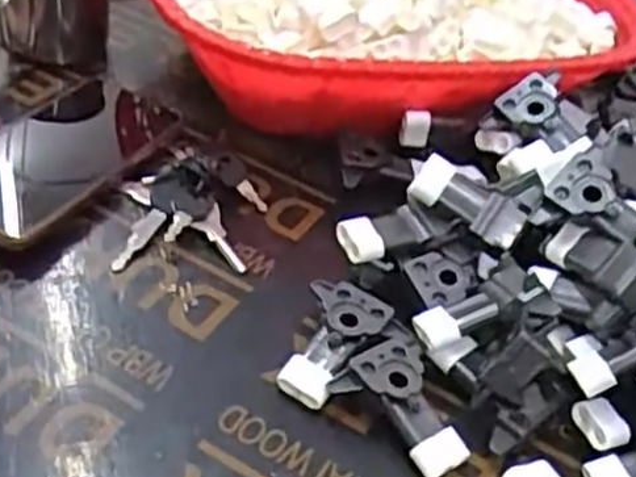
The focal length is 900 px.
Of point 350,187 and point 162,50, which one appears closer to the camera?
point 350,187

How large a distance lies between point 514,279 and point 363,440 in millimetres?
117

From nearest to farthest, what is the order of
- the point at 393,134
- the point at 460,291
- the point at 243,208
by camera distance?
the point at 460,291, the point at 243,208, the point at 393,134

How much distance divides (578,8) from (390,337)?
33.7 centimetres

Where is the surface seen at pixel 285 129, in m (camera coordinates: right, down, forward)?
(-0.021, -0.072, 0.595)

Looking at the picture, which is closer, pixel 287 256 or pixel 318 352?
pixel 318 352

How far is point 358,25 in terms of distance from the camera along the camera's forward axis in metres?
0.556

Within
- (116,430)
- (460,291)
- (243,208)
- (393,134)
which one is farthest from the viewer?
(393,134)

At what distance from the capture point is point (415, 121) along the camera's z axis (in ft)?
1.897

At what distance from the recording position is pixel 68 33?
631 mm

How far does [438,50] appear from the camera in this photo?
0.580m

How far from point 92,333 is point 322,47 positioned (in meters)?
0.230

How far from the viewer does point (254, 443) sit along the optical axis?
0.423 metres

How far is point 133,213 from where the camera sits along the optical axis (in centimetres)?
53.0

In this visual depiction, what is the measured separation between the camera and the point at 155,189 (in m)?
0.526

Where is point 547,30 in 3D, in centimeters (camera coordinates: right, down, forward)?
(15.3, -13.9, 60.7)

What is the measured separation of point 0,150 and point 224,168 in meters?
1.583

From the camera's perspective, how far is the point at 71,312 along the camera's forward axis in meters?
0.458

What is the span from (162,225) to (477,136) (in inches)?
7.95

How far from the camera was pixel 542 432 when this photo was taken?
46.1 cm

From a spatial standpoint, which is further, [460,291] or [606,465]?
[460,291]

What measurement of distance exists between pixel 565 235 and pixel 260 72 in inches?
7.66

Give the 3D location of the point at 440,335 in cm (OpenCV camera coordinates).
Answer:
(6.2, 4.9, 45.8)
